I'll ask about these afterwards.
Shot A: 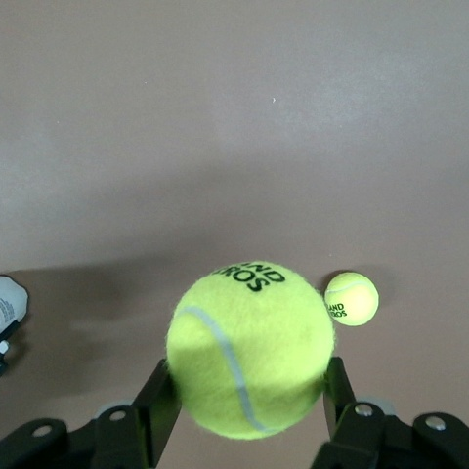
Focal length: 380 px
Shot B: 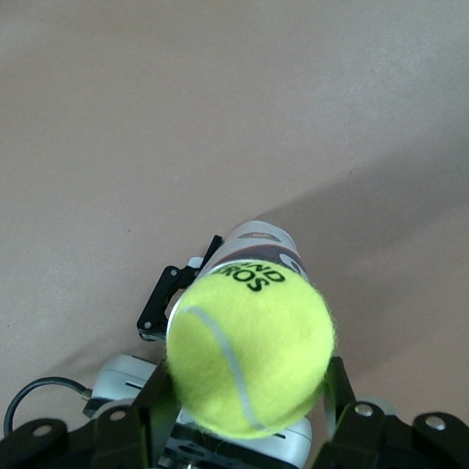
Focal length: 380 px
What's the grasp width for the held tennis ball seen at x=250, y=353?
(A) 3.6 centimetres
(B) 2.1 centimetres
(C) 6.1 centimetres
(C)
